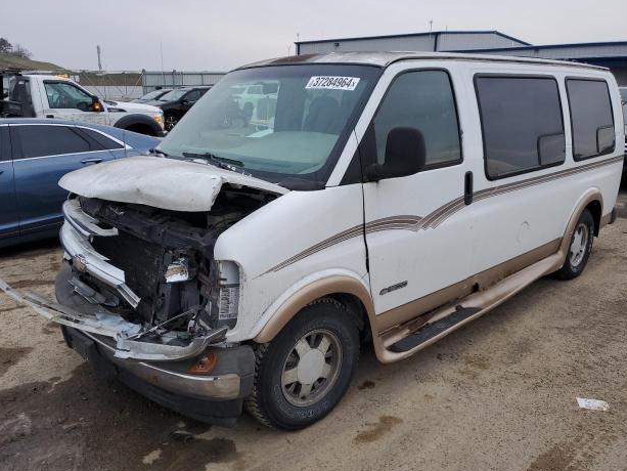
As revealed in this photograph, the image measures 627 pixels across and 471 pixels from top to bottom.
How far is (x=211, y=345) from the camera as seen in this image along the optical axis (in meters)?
2.71

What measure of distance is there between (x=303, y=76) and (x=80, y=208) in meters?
1.72

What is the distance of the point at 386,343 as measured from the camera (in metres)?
3.53

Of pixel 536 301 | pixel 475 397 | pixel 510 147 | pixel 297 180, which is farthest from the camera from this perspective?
pixel 536 301

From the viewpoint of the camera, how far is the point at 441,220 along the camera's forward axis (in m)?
3.71

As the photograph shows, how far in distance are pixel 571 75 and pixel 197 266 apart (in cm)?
417

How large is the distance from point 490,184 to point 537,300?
1806mm

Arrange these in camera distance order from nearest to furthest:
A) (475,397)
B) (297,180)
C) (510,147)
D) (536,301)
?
(297,180) → (475,397) → (510,147) → (536,301)

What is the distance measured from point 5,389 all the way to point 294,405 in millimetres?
2001

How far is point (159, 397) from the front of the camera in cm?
291

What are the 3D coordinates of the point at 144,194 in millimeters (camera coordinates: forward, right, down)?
(2839, -870, -214)

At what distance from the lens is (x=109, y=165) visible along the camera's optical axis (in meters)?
3.46

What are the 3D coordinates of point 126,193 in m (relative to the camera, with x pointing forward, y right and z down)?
(2.92, -0.99, -0.23)

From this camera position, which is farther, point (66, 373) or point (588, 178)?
point (588, 178)

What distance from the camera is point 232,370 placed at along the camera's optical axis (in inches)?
106

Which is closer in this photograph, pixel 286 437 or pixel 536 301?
pixel 286 437

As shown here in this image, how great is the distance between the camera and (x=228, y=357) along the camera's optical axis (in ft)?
8.86

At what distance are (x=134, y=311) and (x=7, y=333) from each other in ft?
6.49

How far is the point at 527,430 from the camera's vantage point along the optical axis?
329 centimetres

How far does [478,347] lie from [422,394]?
92 centimetres

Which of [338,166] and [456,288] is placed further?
[456,288]

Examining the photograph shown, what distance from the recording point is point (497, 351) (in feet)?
14.1

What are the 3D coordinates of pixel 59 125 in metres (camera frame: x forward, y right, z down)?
(6.75, -3.11, -1.35)
